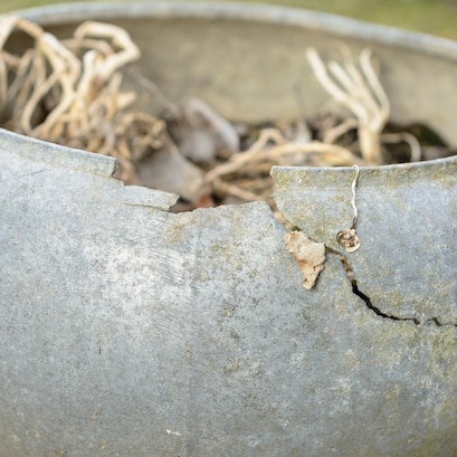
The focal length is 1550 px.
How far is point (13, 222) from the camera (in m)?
0.948
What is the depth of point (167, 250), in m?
0.926
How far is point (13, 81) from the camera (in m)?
1.309
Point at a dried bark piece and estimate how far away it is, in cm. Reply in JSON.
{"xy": [306, 256], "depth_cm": 92.9}
